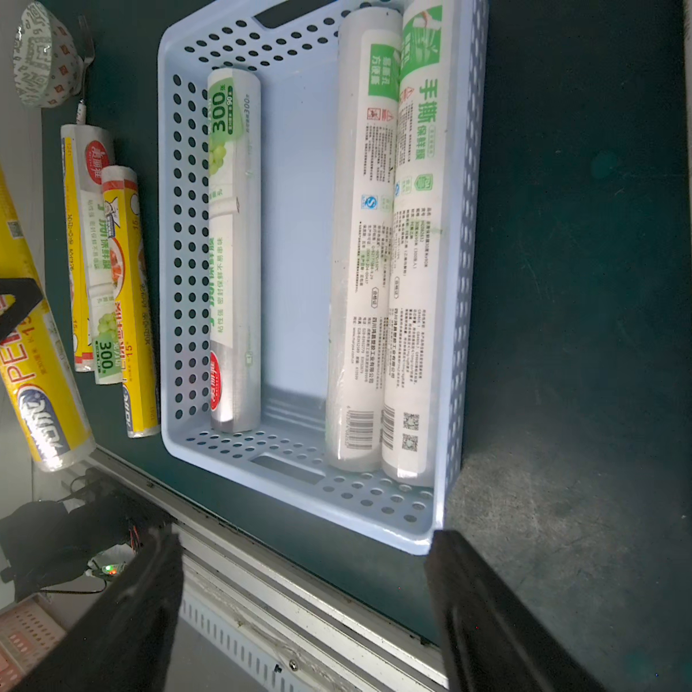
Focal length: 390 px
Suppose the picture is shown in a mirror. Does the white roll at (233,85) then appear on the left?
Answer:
no
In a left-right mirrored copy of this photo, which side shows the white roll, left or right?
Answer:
right
